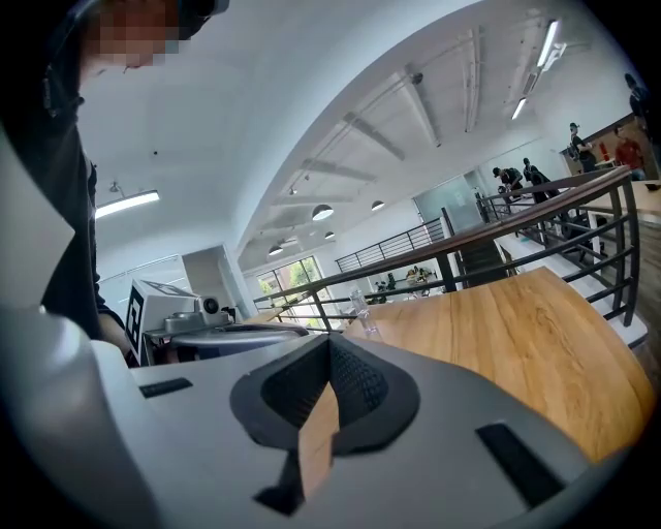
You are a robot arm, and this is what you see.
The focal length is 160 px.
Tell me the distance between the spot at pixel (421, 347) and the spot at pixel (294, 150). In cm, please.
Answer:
154.5
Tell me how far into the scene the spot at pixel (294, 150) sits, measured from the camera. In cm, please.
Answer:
116.2
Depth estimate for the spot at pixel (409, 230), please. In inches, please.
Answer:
207.4
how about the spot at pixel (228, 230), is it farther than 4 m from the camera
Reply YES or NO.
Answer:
NO
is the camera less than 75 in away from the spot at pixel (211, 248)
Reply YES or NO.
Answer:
NO
